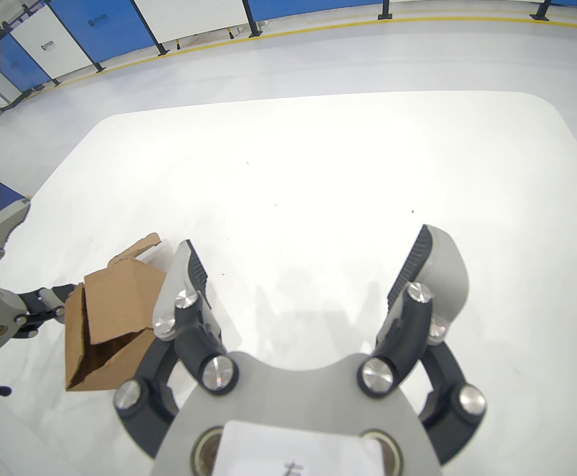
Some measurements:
dist the spot at pixel (212, 38) to the spot at pixel (303, 189) (meters) = 3.927
the spot at pixel (467, 329) z distance from camera (meters) = 0.189
the spot at pixel (212, 38) distance from viewpoint (meters) = 2.916
